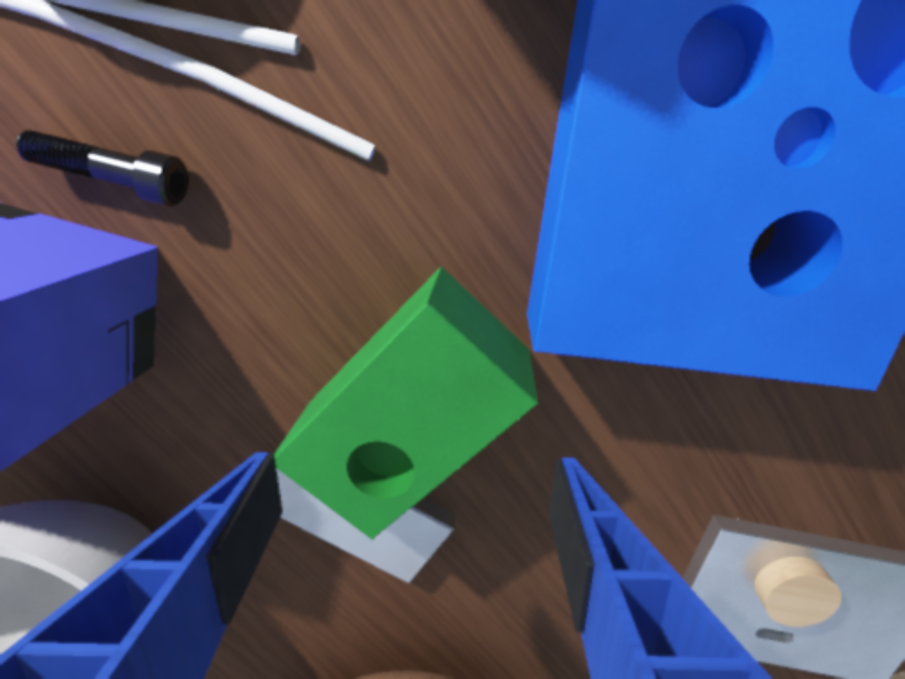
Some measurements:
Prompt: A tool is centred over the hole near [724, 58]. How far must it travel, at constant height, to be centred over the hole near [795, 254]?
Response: 5.1 cm

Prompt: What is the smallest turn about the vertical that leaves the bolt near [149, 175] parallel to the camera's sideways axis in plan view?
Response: 13°

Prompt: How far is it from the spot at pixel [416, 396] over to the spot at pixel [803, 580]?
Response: 16.4 cm

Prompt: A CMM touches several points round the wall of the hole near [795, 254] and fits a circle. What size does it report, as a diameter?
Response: 2.2 cm

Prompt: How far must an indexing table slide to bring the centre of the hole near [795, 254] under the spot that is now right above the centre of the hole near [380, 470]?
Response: 12.8 cm

